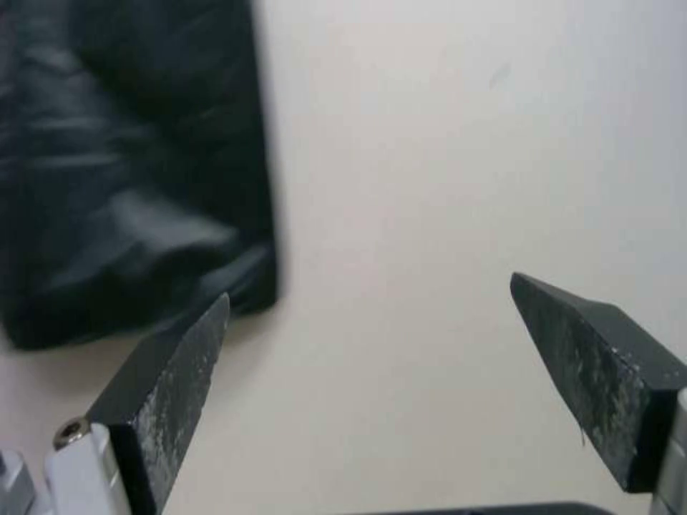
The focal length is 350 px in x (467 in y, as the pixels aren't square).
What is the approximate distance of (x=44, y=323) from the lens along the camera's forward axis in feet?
1.091

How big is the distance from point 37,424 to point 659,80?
2.662ft

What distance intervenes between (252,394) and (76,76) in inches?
12.31

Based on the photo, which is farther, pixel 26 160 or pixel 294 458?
pixel 294 458

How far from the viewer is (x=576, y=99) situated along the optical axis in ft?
1.364

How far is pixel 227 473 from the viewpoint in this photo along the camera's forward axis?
0.451 meters

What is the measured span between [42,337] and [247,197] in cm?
22.1

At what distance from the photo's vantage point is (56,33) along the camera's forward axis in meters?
0.325

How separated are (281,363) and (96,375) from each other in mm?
219

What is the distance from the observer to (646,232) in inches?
17.66

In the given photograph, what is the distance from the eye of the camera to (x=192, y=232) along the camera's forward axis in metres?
0.365

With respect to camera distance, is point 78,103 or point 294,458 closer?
point 78,103

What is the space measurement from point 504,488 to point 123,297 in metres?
0.514

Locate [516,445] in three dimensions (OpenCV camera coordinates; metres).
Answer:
(0.240, 0.195, 0.480)

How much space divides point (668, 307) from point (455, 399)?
0.997 ft

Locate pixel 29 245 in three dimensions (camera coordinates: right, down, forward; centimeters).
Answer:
(-29.3, -0.9, 32.5)

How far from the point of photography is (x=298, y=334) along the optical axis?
43.3 centimetres

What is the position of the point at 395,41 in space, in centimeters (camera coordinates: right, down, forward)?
(5.8, -18.1, 38.9)

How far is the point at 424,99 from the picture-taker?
0.402 meters

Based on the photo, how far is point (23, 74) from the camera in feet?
1.058

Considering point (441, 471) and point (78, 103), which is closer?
point (78, 103)
